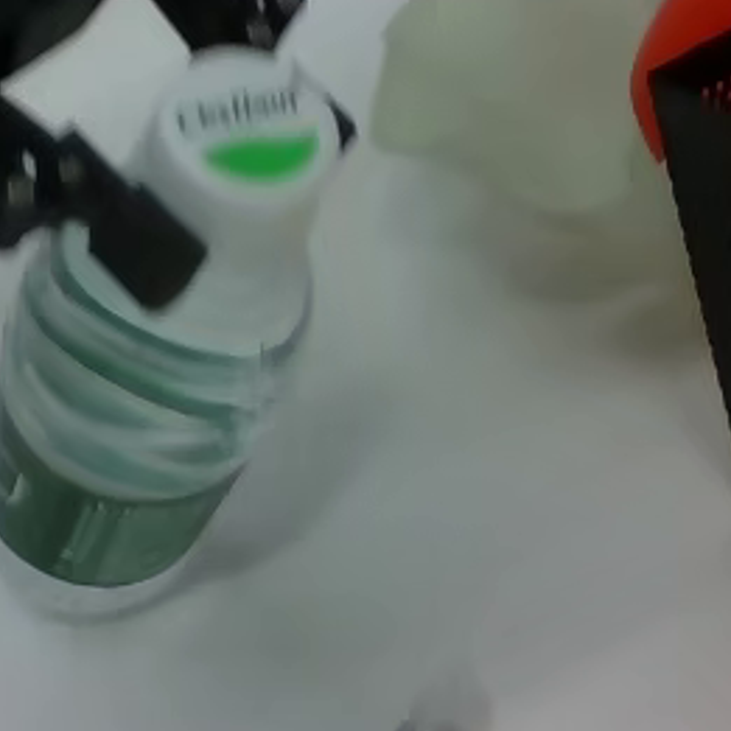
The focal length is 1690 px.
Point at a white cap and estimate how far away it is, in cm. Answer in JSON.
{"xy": [242, 147], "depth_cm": 30.2}
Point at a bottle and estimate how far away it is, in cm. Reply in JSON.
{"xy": [124, 415], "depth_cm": 33.4}
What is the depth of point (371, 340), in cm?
47.8
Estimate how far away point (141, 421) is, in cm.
33.5
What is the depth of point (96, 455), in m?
0.341
